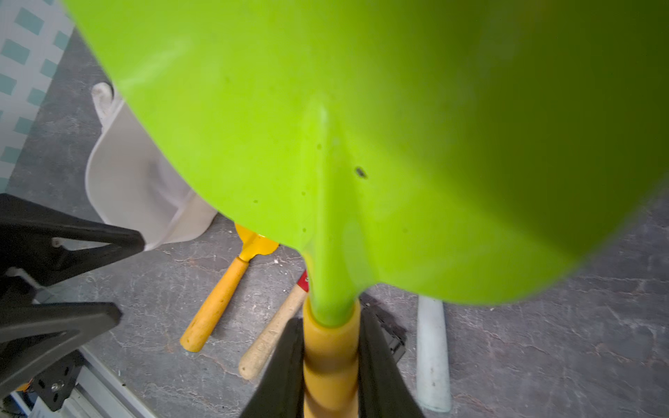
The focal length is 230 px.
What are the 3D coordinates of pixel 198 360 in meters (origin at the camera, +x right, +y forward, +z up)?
(-0.157, 0.281, -0.177)

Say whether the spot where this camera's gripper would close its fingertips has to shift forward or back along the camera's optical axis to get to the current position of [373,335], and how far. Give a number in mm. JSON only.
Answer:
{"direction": "back", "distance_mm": 28}

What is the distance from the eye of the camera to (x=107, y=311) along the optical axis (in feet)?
0.44

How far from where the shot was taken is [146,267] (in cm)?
32.4

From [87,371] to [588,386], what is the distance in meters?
0.56

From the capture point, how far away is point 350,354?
66 millimetres

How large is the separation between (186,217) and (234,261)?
68 mm

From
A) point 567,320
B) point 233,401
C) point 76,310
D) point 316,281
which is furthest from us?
point 233,401

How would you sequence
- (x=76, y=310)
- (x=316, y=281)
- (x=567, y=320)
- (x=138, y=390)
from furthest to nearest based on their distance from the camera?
(x=138, y=390), (x=567, y=320), (x=76, y=310), (x=316, y=281)

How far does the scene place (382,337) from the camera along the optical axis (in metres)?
0.07

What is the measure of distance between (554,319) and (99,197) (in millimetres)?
483

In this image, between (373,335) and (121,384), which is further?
(121,384)

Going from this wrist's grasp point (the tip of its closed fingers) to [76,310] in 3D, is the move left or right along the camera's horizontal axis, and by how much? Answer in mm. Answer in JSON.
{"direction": "left", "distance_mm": 141}

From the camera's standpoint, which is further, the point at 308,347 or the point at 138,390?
the point at 138,390

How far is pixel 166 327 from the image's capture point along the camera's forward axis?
0.986ft

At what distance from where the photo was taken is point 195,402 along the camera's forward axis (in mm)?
274

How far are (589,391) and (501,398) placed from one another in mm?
63

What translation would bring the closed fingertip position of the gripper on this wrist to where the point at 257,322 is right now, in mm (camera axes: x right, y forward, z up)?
(-83, 173, -77)

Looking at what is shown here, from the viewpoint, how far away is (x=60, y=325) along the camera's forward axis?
0.414ft

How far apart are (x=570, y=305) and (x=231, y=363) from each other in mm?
336

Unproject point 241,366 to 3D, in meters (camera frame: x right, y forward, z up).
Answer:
(-0.081, 0.217, -0.142)

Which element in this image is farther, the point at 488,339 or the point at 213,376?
the point at 213,376

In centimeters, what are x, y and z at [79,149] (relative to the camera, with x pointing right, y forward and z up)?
(-43.3, 40.5, 8.5)

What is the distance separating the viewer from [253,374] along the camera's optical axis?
217mm

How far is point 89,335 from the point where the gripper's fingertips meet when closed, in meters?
0.15

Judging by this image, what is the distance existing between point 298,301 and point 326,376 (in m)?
0.18

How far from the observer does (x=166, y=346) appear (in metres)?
0.30
